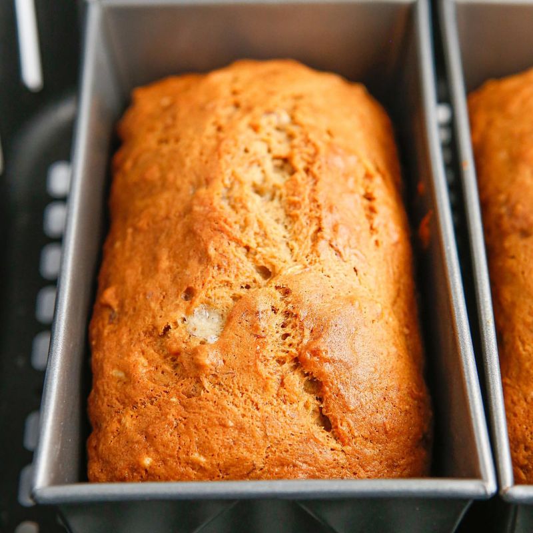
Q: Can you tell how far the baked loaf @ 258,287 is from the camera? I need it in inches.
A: Roughly 13.5in from the viewpoint.
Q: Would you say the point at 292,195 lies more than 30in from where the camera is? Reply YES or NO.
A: NO.
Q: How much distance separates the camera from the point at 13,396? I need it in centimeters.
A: Estimated at 38.8cm.
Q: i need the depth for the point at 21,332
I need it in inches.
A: Roughly 15.7in.
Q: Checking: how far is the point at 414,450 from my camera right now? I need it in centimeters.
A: It's 33.4cm away.
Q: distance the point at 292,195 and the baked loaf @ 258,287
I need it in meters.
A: It comes to 0.036m.
